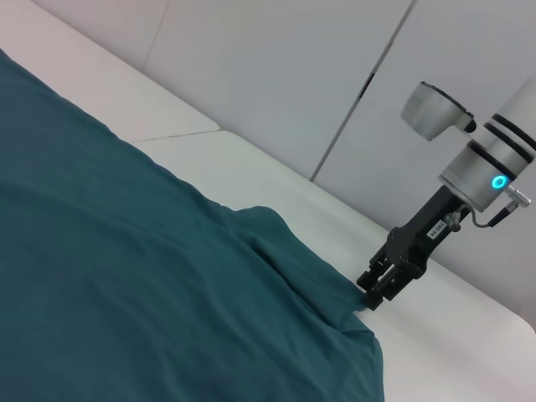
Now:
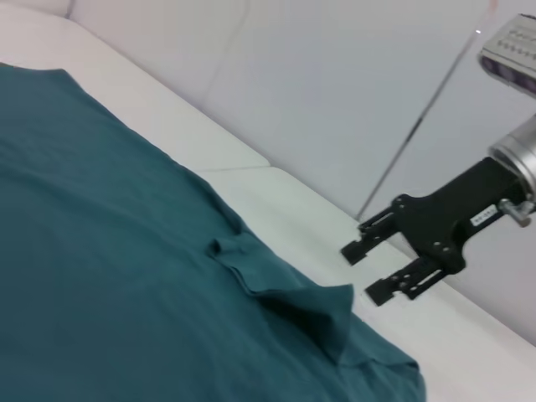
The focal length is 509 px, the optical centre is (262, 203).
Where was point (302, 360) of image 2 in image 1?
[256, 338]
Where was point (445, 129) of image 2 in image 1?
[396, 85]
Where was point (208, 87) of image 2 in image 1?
[149, 47]
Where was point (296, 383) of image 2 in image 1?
[249, 363]
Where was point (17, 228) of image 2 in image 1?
out of view
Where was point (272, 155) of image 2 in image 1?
[221, 118]
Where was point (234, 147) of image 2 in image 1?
[181, 112]
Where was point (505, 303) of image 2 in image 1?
[458, 257]
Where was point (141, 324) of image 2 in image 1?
[78, 318]
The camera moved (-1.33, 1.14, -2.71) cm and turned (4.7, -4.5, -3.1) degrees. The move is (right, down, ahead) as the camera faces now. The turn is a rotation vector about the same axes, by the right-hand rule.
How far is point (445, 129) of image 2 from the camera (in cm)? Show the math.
Same point in image 1: (396, 85)
Lens distortion: small
Without the rotation = (396, 85) rotated by (-4.7, 4.5, 3.1) degrees = (443, 134)
Parallax in y = 134 − 129 = 5 px, too small to triangulate
Depth by eye ≈ 80.1 cm
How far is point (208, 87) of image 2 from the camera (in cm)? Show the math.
Same point in image 1: (149, 47)
Lens distortion: small
Without the rotation = (149, 47) rotated by (-4.7, 4.5, 3.1) degrees = (199, 89)
Parallax in x = 199 − 208 = -9 px, too small to triangulate
Depth by eye ≈ 99.4 cm
